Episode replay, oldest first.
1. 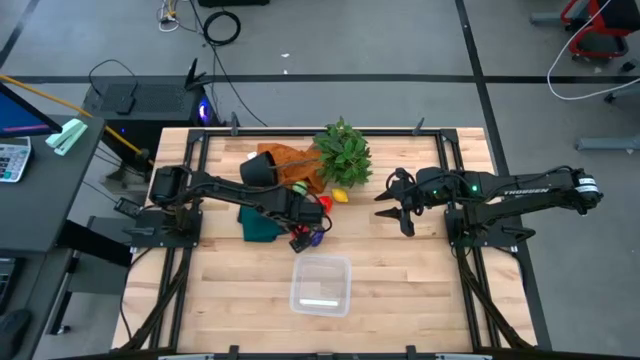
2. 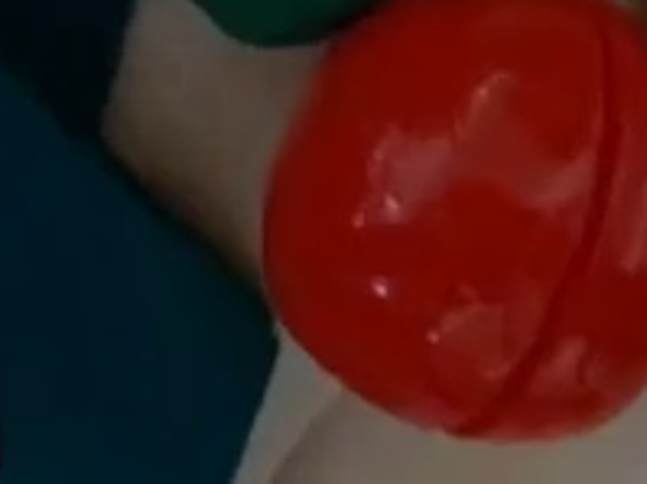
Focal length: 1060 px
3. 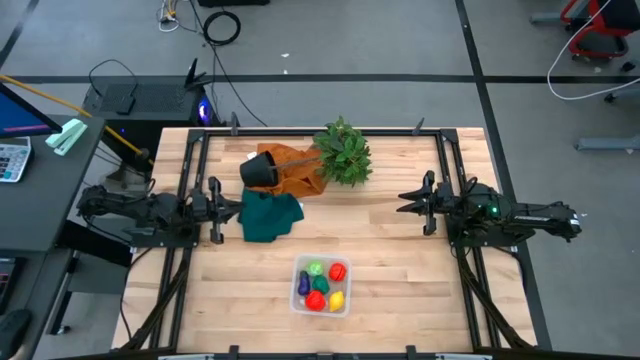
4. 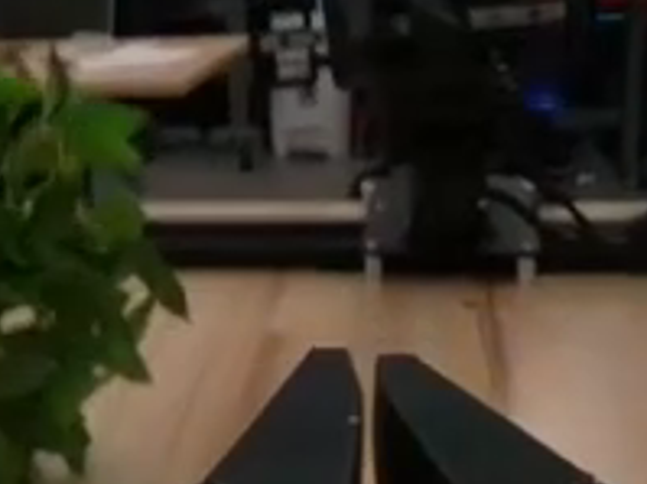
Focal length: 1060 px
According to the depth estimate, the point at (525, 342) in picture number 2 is four inches from the camera.
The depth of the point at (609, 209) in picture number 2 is four inches.
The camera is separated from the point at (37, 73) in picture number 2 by five inches.
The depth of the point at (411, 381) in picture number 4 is four inches.
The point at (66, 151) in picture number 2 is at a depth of five inches.
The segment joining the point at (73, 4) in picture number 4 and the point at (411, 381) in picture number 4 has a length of one hundred sixteen inches.
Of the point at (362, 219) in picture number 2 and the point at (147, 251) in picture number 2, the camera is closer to the point at (362, 219) in picture number 2.
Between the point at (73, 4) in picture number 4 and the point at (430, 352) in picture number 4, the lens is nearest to the point at (430, 352) in picture number 4.
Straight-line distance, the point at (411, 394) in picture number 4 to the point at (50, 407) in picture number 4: thirteen inches.
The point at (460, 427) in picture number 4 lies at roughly three inches from the camera.
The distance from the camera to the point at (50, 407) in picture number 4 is sixteen inches.
